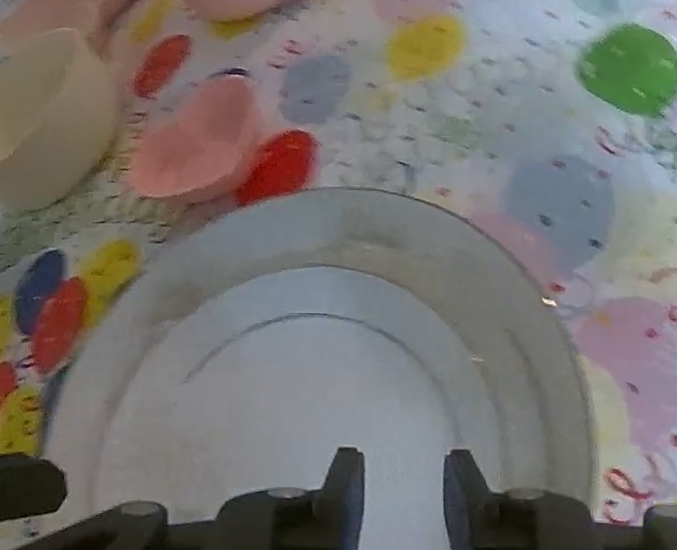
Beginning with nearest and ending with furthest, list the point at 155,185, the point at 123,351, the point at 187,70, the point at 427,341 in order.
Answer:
the point at 427,341, the point at 123,351, the point at 155,185, the point at 187,70

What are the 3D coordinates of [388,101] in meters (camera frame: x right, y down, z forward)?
(0.022, -0.082, 0.309)

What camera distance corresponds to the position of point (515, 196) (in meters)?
0.256

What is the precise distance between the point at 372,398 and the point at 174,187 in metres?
0.164

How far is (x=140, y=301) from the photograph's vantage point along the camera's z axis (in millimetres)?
265

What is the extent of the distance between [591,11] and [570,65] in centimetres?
3.9

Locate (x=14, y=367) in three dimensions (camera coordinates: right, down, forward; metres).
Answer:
(-0.179, 0.048, 0.337)

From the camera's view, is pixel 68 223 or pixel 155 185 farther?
pixel 68 223

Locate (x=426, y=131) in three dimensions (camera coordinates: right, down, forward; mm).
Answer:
(38, -63, 289)

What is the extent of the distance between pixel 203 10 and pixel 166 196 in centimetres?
14.7

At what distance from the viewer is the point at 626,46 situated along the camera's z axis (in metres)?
0.268

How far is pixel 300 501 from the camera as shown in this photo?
9.6cm

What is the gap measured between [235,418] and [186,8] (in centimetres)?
31.4

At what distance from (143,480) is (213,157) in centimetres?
16.6

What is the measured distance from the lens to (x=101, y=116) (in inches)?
14.57

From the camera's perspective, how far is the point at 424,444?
20.6 centimetres

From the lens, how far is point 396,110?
30.3 cm

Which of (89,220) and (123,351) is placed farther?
(89,220)

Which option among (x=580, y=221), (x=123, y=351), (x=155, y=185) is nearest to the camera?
(x=580, y=221)

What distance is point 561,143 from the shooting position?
0.258 m

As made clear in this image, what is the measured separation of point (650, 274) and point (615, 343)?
0.095 feet

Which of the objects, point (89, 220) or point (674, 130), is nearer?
point (674, 130)

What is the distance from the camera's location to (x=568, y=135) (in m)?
0.258
